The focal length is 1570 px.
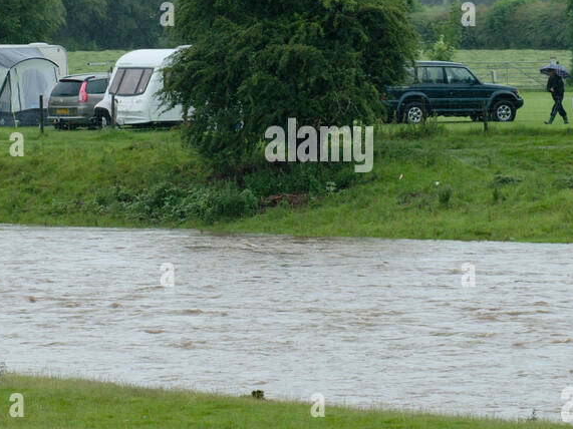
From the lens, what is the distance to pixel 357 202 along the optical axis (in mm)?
35943

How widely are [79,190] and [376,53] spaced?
7996 mm

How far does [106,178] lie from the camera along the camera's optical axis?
39.1 m

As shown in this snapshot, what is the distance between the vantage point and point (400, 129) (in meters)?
41.1

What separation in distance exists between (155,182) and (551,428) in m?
24.8

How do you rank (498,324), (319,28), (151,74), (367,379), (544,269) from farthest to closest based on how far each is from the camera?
(151,74) → (319,28) → (544,269) → (498,324) → (367,379)

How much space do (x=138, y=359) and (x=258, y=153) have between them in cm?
1864

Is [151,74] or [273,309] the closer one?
[273,309]

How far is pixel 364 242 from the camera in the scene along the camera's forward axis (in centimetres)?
3327

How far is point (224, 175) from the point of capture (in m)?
38.2

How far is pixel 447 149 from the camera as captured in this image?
128 ft

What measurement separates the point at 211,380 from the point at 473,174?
19.6m

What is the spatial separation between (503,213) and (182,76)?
877cm

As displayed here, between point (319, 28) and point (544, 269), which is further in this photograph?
point (319, 28)

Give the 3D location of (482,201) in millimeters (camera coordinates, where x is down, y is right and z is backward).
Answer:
(-283, 4407, -35385)

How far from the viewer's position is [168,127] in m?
44.7

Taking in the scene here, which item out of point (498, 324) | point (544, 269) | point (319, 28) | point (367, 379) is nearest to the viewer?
point (367, 379)

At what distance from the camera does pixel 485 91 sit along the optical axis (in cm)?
4538

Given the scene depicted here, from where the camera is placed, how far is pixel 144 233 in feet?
117

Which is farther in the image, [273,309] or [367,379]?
[273,309]

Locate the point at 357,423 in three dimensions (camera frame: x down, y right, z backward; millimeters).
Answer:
(1935, 660, -14588)

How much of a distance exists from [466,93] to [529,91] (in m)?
30.8

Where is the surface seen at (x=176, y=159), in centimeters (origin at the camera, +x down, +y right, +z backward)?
(-137, -276, -3939)
